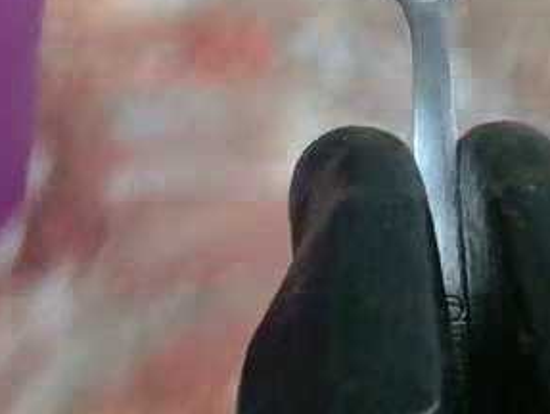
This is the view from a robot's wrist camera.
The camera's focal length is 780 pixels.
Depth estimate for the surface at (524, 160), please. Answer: About 79 millimetres.
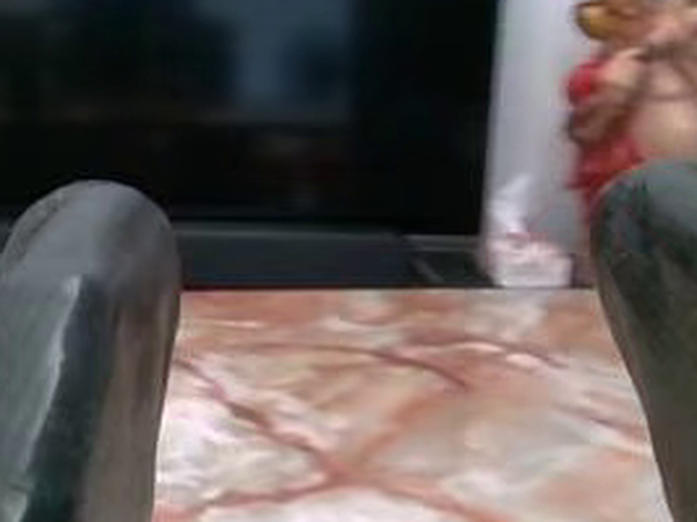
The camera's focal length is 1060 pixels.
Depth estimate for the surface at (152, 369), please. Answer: About 83 millimetres.
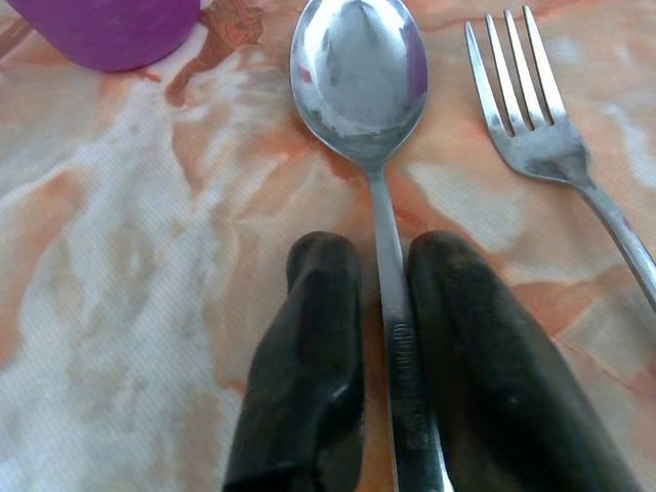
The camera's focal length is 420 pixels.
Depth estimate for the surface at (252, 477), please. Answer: About 94 millimetres.
